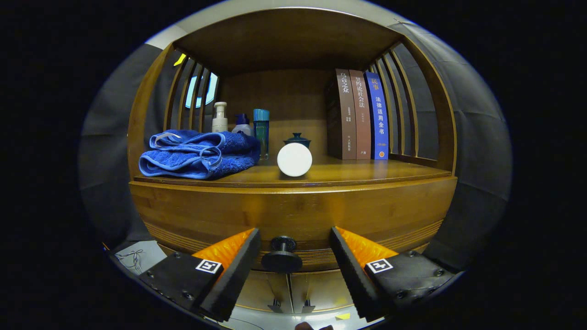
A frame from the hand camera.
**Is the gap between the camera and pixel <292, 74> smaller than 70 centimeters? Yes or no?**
yes

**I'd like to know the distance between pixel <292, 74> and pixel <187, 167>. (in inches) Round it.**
Roughly 19 inches in a straight line.

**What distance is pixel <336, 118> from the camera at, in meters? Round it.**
That's 0.34 meters.

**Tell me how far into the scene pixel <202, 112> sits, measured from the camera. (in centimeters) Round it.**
34 centimeters from the camera.

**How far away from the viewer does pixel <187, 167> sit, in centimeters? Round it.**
About 14 centimeters from the camera.

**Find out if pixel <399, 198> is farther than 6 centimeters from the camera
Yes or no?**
yes

